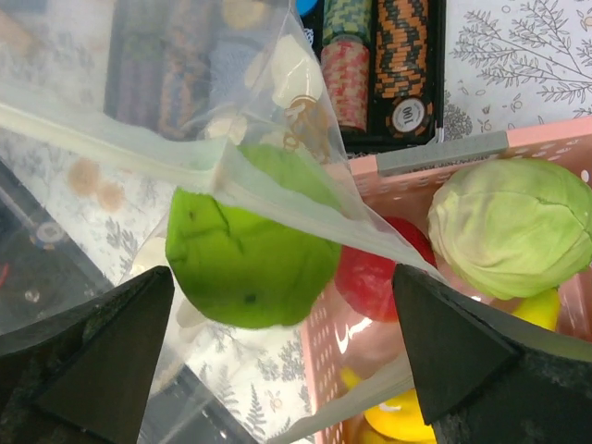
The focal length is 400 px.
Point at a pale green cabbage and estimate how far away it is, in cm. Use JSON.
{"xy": [515, 225], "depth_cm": 22.4}
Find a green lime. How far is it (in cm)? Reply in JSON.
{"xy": [253, 245], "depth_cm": 12.7}
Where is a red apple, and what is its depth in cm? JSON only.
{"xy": [371, 275], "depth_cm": 27.3}
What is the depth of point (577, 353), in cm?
6.6
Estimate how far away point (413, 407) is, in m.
0.262
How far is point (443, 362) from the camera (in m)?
0.104
